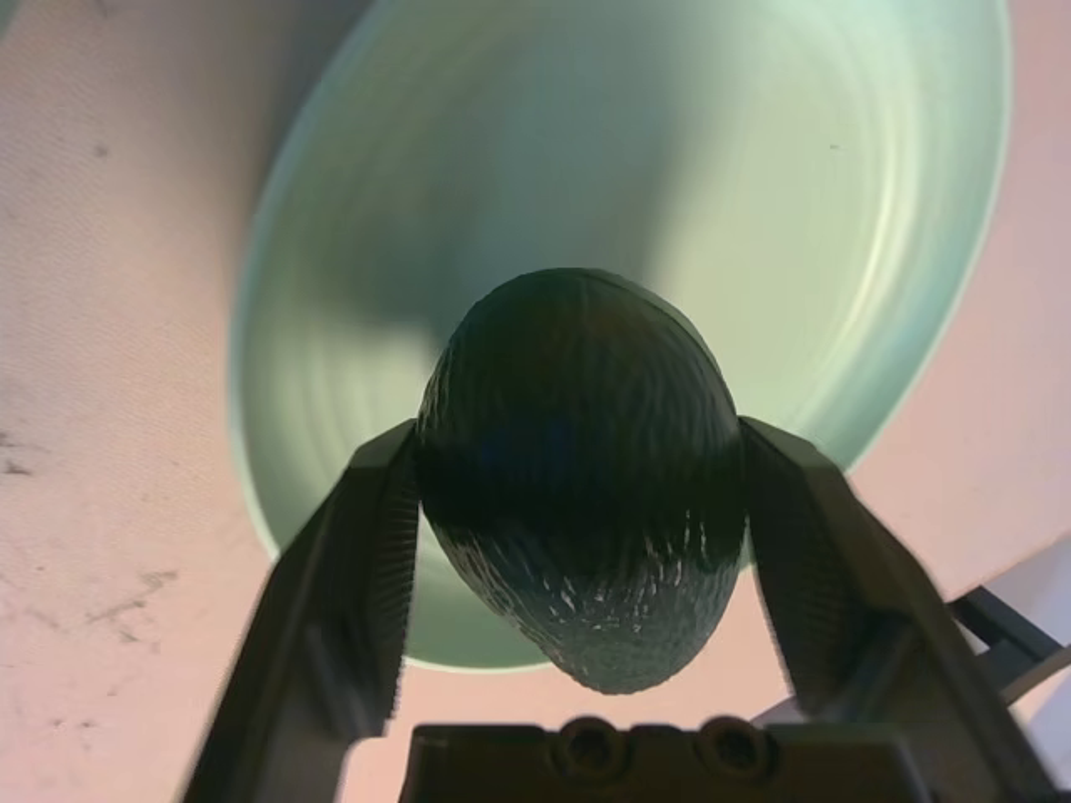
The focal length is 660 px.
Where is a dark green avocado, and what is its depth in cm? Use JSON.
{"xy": [581, 460], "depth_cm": 9.7}
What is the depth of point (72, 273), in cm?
11.6
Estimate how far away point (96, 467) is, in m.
0.139
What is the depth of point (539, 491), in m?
0.099
